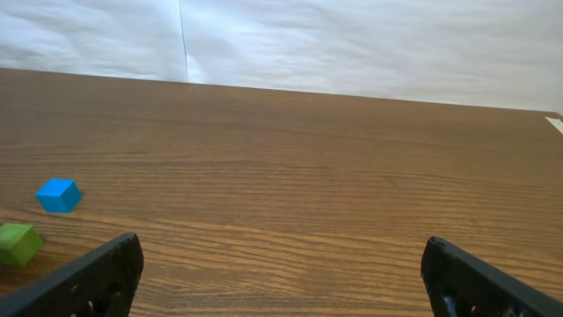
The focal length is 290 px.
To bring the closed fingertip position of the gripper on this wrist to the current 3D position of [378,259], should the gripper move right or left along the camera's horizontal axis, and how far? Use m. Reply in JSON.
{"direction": "right", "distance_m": 0.098}

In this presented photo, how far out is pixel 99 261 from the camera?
0.078m

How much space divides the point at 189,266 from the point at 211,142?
21.7cm

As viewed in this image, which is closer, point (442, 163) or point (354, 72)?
point (442, 163)

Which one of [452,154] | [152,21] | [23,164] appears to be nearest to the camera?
[23,164]

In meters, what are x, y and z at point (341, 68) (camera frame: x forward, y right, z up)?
(0.585, 0.125, 0.190)

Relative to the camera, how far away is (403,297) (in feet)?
0.843

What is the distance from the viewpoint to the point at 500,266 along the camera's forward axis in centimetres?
28.9

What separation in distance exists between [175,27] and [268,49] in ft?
0.615

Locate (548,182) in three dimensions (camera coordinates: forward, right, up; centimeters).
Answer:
(40.7, 38.1, -3.0)

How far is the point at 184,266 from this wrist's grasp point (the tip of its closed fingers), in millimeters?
205

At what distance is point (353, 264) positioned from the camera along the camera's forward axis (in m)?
0.281

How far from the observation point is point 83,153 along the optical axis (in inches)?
15.87

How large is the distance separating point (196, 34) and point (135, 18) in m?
0.122

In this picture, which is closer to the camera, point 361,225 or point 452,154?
point 361,225

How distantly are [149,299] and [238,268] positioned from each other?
79 millimetres

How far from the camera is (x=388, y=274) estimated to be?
275 mm

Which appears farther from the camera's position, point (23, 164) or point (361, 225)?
point (23, 164)

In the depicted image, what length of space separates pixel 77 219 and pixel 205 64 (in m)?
0.400

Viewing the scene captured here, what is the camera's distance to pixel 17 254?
0.257m

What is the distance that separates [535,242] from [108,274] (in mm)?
411

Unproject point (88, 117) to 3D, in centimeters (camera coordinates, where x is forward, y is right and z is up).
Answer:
(48.3, -32.4, 7.4)

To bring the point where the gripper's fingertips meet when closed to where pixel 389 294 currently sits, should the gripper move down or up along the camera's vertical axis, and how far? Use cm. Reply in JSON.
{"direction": "down", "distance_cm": 8.9}

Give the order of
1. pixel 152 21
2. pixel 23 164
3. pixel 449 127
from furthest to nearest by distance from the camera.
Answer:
pixel 152 21 > pixel 449 127 > pixel 23 164

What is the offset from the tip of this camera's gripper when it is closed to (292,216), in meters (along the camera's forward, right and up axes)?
(0.229, 0.014, -0.032)

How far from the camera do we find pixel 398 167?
0.413 metres

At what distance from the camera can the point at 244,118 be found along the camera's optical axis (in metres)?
0.508
